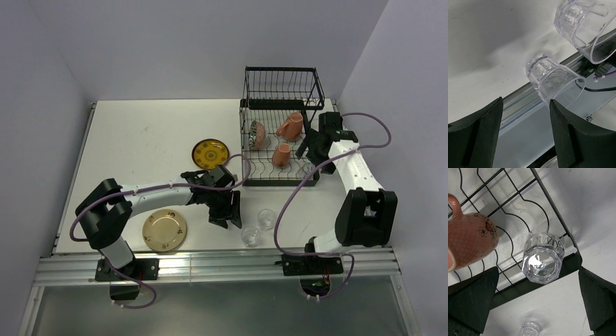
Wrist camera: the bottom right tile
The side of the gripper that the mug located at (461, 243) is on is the left.
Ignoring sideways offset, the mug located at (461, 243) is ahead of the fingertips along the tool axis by 27 mm.
